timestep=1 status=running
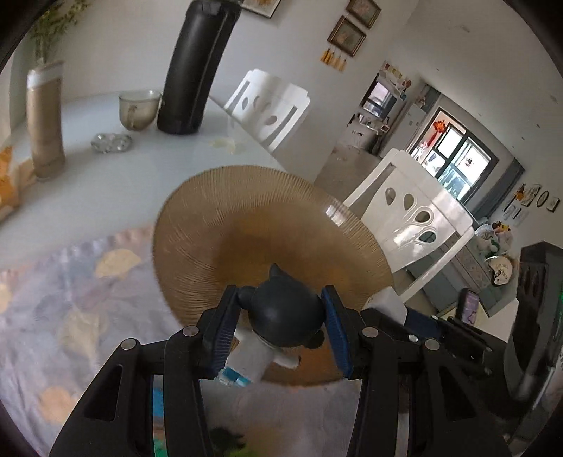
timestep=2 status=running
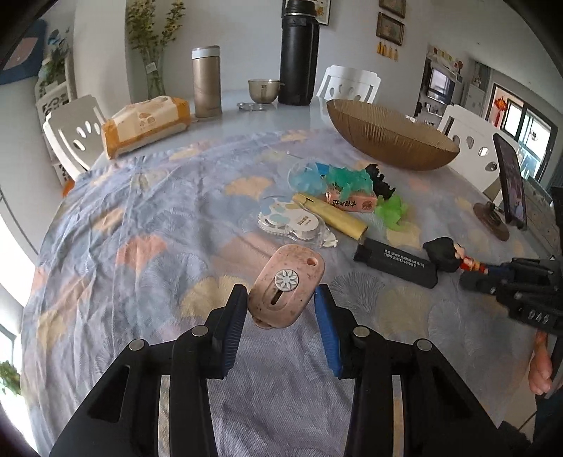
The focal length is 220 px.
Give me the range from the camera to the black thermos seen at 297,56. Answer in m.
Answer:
0.480 m.
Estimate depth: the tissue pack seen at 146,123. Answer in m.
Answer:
0.325 m.
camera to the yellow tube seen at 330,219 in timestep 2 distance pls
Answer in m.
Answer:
0.197 m.
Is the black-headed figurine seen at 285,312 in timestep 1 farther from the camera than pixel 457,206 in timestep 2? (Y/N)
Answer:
N.
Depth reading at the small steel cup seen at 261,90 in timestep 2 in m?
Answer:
0.559 m.
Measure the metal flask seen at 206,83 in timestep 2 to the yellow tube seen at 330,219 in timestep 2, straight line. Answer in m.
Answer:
0.449 m.
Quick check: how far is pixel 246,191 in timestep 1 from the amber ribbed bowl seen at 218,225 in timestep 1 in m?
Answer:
0.060 m.
